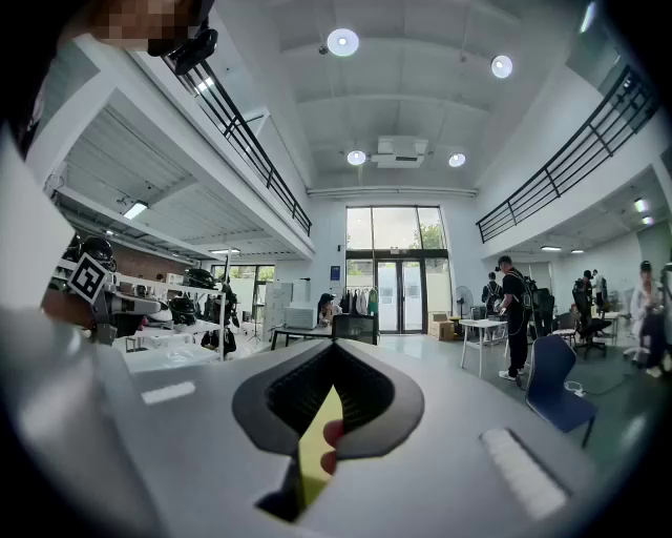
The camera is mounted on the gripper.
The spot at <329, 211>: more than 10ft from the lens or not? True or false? True.
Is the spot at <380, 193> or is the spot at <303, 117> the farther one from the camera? The spot at <380, 193>.
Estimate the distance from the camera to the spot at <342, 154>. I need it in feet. Approx. 14.9ft.
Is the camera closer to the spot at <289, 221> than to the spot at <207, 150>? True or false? False.
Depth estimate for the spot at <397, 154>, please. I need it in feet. Approx. 11.3ft.
